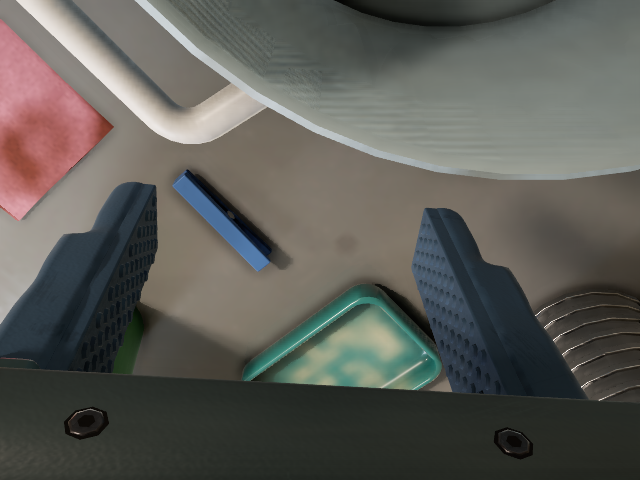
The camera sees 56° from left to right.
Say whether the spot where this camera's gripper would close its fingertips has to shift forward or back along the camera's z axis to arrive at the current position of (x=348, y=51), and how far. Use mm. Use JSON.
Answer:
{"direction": "forward", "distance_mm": 54}

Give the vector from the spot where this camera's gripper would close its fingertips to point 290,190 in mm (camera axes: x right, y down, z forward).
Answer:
(-9, -26, 190)

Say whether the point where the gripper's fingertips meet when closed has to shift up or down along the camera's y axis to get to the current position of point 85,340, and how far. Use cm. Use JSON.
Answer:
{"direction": "down", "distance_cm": 2.0}

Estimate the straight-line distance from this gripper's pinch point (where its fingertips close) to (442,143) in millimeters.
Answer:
51

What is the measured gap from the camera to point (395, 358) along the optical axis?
0.410 m

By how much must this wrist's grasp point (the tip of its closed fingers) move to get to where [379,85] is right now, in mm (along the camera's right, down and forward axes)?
(28, -48, 36)

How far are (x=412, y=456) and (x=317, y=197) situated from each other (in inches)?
11.49

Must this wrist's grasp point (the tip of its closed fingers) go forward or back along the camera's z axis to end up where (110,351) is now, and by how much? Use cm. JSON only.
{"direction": "back", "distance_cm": 4.7}

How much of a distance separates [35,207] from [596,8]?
315 millimetres

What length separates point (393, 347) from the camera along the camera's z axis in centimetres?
40.6

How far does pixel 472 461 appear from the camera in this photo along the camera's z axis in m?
0.069

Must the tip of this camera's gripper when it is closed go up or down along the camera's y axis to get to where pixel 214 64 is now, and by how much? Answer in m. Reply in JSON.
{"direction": "up", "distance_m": 0.041}

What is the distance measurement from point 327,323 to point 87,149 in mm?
175

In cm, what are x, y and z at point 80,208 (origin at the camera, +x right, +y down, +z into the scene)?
(-14.3, -1.9, 35.7)

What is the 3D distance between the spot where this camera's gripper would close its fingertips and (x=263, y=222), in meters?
0.202

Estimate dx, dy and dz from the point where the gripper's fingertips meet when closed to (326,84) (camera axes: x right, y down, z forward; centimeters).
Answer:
(1.0, -4.4, 1.6)

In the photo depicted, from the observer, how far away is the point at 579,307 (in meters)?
0.374

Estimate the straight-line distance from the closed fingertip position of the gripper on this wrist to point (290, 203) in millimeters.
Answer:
195

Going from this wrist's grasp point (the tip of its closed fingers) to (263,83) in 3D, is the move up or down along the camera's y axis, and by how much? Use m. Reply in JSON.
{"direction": "up", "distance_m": 0.037}

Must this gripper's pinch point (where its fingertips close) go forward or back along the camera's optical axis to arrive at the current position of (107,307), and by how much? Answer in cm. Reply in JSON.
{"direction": "back", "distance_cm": 4.9}
